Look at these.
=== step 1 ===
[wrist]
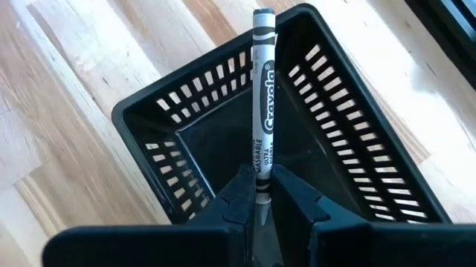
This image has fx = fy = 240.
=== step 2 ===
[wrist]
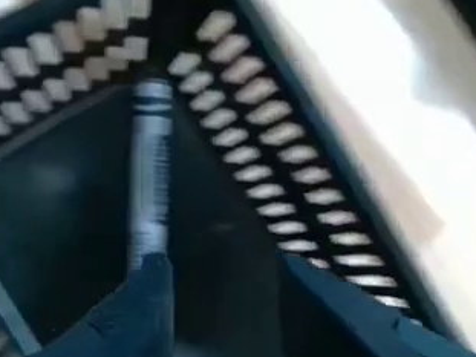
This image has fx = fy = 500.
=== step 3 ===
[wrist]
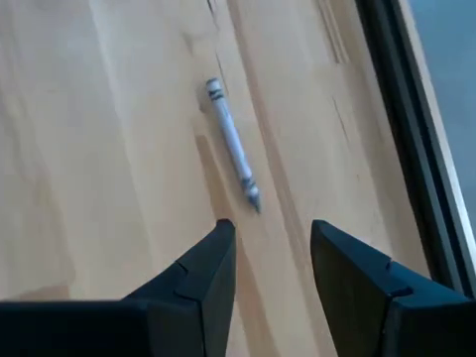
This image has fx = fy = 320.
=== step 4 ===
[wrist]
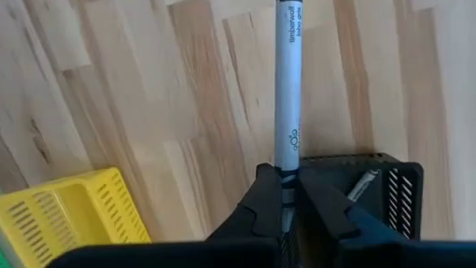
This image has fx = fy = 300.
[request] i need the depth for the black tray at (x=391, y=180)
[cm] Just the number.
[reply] 24.9
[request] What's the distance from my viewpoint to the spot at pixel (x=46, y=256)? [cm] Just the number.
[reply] 33.3
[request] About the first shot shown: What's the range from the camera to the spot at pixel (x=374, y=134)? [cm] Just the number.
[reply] 12.8
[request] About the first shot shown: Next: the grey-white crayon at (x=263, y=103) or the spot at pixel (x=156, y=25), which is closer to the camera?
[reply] grey-white crayon at (x=263, y=103)
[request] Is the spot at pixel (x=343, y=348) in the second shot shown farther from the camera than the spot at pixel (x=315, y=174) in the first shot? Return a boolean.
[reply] False
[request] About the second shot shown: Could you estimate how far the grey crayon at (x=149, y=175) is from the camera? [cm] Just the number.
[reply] 15.7
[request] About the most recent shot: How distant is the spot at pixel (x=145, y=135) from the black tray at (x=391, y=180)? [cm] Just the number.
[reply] 23.0
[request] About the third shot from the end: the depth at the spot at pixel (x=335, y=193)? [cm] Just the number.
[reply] 13.8
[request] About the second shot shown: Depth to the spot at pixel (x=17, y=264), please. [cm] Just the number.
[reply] 14.7
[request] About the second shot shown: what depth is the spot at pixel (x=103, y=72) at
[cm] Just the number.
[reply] 15.1
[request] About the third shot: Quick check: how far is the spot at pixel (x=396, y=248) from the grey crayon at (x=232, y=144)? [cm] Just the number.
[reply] 13.8
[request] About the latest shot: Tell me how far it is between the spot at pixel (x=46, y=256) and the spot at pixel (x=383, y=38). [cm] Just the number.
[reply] 38.7
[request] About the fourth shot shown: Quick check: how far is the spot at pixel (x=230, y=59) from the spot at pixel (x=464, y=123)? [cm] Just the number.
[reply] 20.1
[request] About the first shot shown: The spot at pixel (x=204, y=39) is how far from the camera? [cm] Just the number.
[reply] 17.0
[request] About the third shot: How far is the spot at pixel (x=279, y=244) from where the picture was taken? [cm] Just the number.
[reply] 21.5
